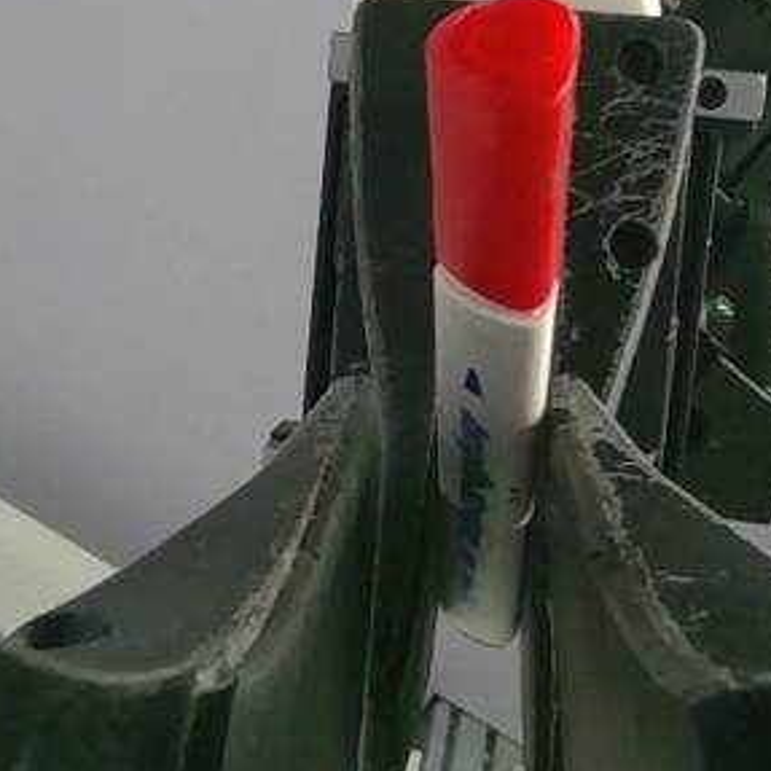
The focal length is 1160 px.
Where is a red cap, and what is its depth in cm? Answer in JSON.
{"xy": [503, 47], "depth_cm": 9.3}
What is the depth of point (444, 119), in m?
0.10
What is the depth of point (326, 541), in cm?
9.6
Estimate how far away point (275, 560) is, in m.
0.09
